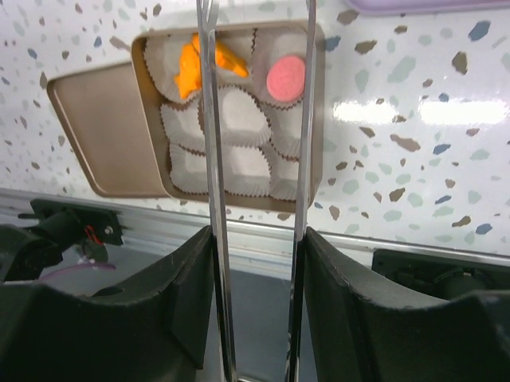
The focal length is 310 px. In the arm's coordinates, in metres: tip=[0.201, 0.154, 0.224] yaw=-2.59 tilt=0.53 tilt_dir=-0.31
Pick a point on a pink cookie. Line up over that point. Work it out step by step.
Pink cookie: at (285, 76)
Where the gripper would land: (334, 122)
Gap right in the image ≈ -0.049 m
Gap up in the image ≈ 0.047 m
Image right, in the arm's axes = (cos(yaw), sin(yaw)) = (cos(-2.59), sin(-2.59)) = (-0.852, -0.524)
Image up, in the arm's axes = (-sin(yaw), cos(yaw)) = (0.524, -0.852)
Move = gap right × image right + gap up × image up = -0.049 × (-0.852, -0.524) + 0.047 × (0.524, -0.852) = (0.066, -0.014) m
Goal = tip + move = (0.201, 0.154) + (0.066, -0.014) = (0.267, 0.140) m
Distance to move = √(0.066² + (-0.014)²) = 0.067 m
Lined up already (within 0.02 m)? 0.067 ≥ 0.02, so no
